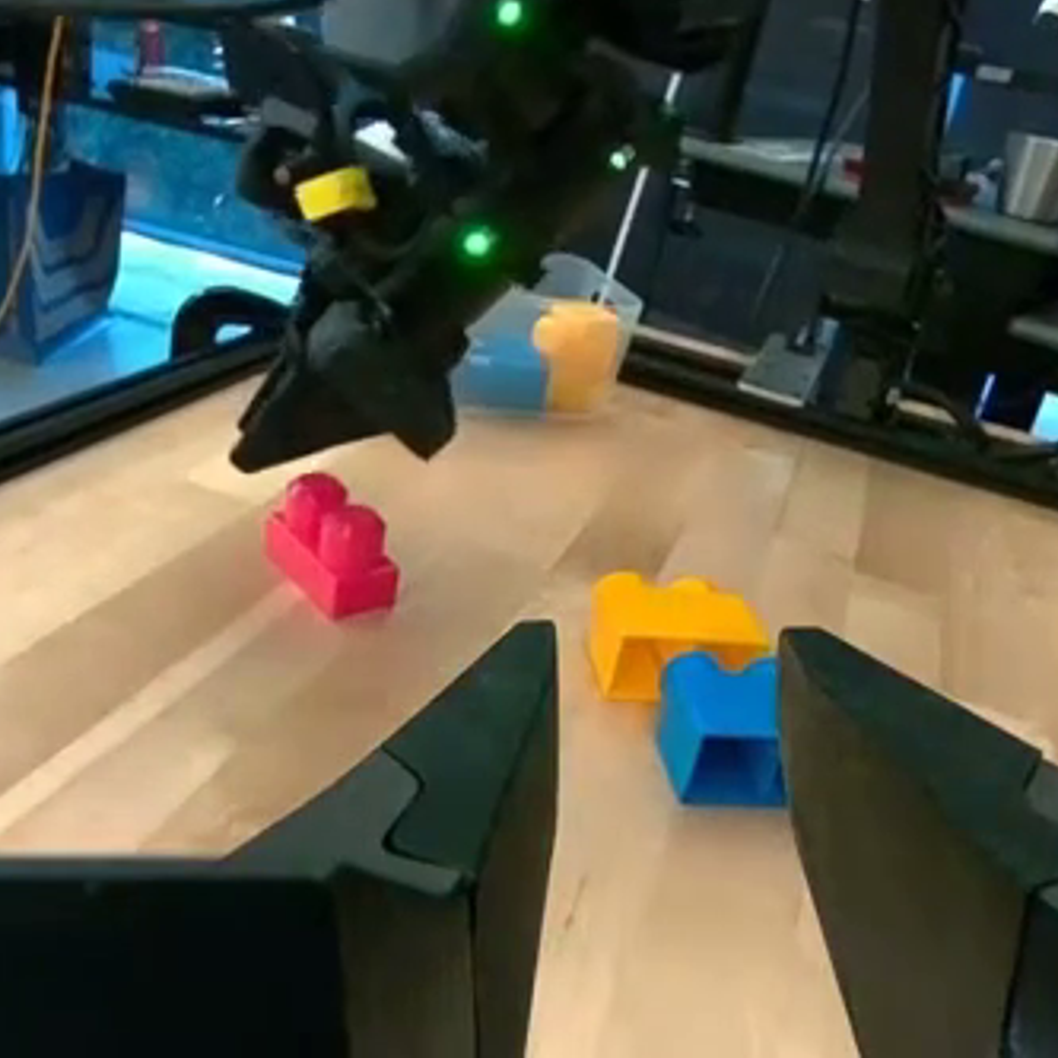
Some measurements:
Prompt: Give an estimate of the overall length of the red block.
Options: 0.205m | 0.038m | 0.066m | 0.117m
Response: 0.066m

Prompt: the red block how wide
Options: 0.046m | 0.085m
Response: 0.046m

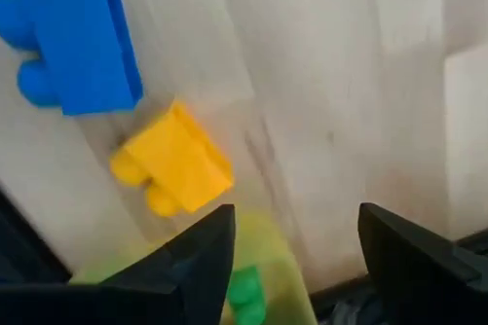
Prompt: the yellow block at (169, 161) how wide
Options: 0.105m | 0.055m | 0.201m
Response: 0.055m

